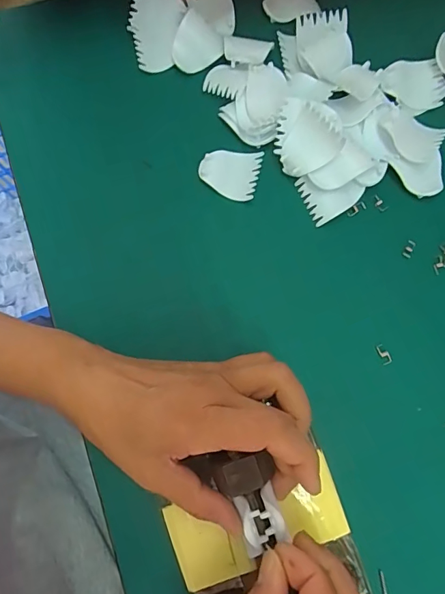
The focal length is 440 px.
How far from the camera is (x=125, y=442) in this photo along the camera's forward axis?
24.9 centimetres

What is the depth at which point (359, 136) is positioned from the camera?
12.91 inches

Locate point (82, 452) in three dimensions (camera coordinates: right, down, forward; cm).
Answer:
(-12.1, 13.4, 37.8)

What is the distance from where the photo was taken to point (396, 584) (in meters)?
0.278

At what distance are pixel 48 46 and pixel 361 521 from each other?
16.77 inches

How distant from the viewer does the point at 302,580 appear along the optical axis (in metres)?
0.204

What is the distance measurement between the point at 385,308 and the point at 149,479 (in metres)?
0.198

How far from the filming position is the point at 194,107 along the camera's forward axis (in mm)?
347

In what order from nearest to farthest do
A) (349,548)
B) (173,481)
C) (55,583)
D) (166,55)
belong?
(173,481)
(349,548)
(55,583)
(166,55)

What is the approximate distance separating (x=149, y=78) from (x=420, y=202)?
23.4 centimetres

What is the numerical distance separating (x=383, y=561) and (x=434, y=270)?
19.9cm

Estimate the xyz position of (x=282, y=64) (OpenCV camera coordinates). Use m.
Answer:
(0.047, -0.182, 0.342)

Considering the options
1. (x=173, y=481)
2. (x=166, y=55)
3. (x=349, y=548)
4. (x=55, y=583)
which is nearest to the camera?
(x=173, y=481)

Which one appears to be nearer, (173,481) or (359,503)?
(173,481)

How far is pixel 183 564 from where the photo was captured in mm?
272

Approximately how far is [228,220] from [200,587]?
9.63 inches

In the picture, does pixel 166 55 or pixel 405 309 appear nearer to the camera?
pixel 405 309

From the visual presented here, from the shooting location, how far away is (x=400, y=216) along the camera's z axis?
12.80 inches

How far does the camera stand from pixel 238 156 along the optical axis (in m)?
0.332

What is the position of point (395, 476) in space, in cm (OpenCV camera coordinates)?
(11.7, 12.1, 29.5)

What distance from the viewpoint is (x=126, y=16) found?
0.347m

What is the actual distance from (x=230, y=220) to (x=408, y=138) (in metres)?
0.141
